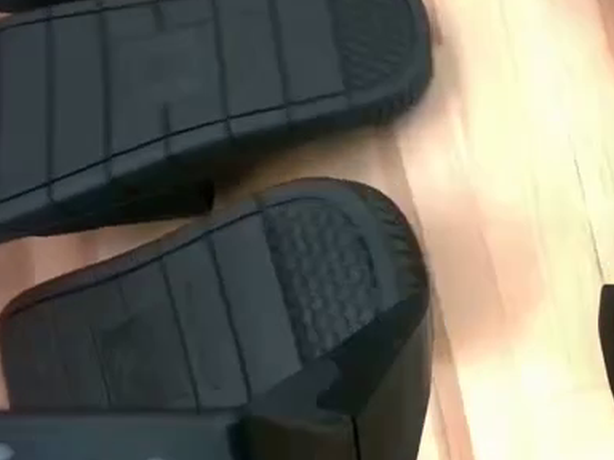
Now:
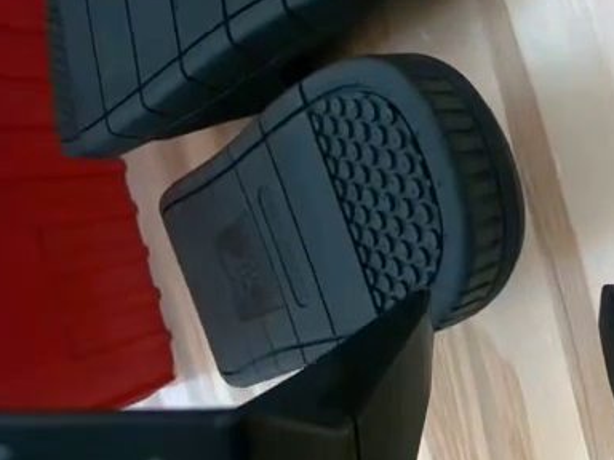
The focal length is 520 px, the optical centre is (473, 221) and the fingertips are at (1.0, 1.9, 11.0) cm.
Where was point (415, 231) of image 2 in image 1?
[357, 309]
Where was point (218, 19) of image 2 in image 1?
[156, 135]
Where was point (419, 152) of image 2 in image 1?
[366, 250]
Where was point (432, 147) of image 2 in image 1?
[377, 247]
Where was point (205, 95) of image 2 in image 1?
[118, 197]
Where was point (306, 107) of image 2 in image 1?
[261, 211]
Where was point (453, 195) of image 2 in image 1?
[392, 282]
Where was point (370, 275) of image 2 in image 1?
[304, 348]
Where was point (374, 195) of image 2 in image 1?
[320, 282]
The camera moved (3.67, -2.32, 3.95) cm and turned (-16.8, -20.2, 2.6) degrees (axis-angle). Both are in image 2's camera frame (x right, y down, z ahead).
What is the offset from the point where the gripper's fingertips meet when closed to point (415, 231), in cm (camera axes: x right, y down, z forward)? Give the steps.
Same point in image 1: (357, 309)
Lens distortion: small
With the camera's turn undone = (357, 309) rotated by (16.8, 20.2, -2.6) degrees = (545, 155)
Shift in x = 545 - 415 = 130 px
Pixels from centre = 545 - 473 = 72 px
Depth = (focal length * move right - pixels from centre * move ahead) / shift = (520 * 3.67 - 72 * 3.95) / 130 = (1908.4 - 284.4) / 130 = 1624 / 130 = 12.5 cm
Right of the camera = (x - centre x) * depth / focal length = (415 - 473) * 12.5 / 520 = -1.4 cm
Down from the camera = (y - centre y) * depth / focal length = (231 - 221) * 12.5 / 520 = 0.2 cm
From the fingertips = (right, down, depth) - fingertips = (-1.4, 0.2, 12.5) - (1.0, 1.9, 11.0) = (-2.4, -1.7, 1.5) cm
Between the fingers? no
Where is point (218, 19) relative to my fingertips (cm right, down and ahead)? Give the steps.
Same point in image 1: (156, 135)
Lens distortion: small
With the camera's turn undone = (156, 135) rotated by (16.8, 20.2, -2.6) degrees = (349, -1)
Shift in x = 349 - 218 = 131 px
Pixels from centre = 349 - 473 = -124 px
Depth = (focal length * move right - pixels from centre * move ahead) / shift = (520 * 3.67 - (-124) * 3.95) / 131 = (1908.4 - (-489.8)) / 131 = 2398.2 / 131 = 18.3 cm
Right of the camera ~ -9.1 cm
Down from the camera ~ -7.2 cm
From the fingertips = (right, down, depth) - fingertips = (-9.1, -7.2, 18.3) - (1.0, 1.9, 11.0) = (-10.1, -9.1, 7.3) cm
Between the fingers? no
